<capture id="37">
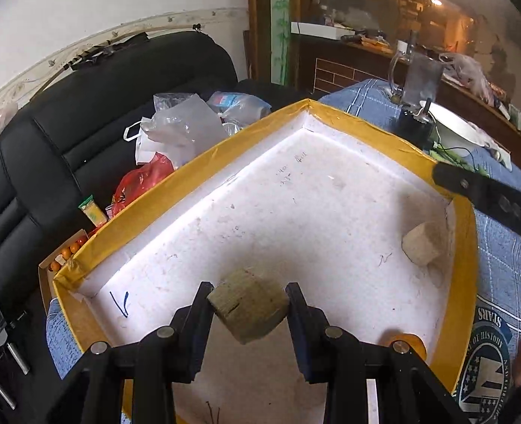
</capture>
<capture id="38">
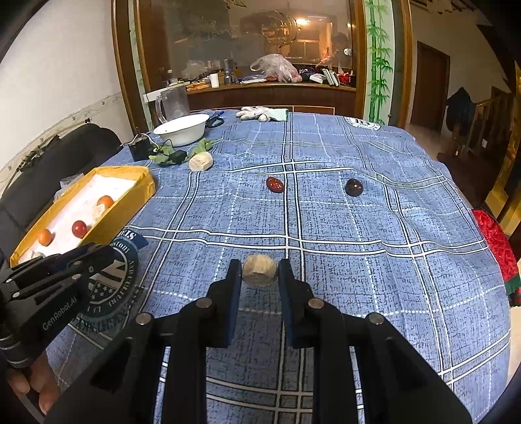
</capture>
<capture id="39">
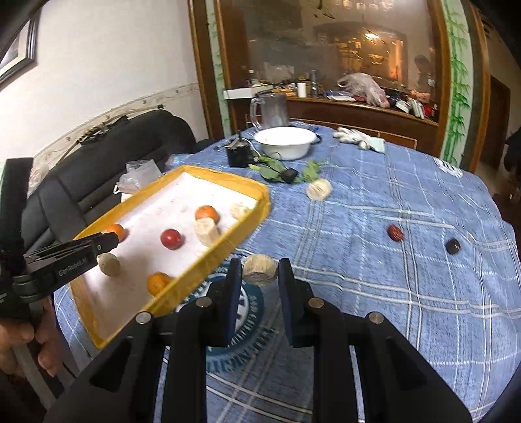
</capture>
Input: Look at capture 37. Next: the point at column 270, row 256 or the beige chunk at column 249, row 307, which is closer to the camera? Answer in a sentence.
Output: Looking at the point at column 270, row 256 and the beige chunk at column 249, row 307, the camera sits closer to the beige chunk at column 249, row 307.
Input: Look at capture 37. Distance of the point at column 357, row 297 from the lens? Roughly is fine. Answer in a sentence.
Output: The distance from the camera to the point at column 357, row 297 is 6 inches.
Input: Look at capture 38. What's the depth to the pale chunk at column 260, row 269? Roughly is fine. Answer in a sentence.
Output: From where the picture was taken, the pale chunk at column 260, row 269 is about 4 inches away.
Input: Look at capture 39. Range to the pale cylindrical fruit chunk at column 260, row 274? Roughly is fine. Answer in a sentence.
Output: The distance between the lens and the pale cylindrical fruit chunk at column 260, row 274 is 4 inches.
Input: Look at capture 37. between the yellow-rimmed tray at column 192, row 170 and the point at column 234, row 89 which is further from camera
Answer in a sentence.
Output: Ranking the yellow-rimmed tray at column 192, row 170 and the point at column 234, row 89 by depth, the farther comes out as the point at column 234, row 89.
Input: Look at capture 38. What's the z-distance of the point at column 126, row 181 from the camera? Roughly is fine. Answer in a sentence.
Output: The camera sees the point at column 126, row 181 at a depth of 13 inches.
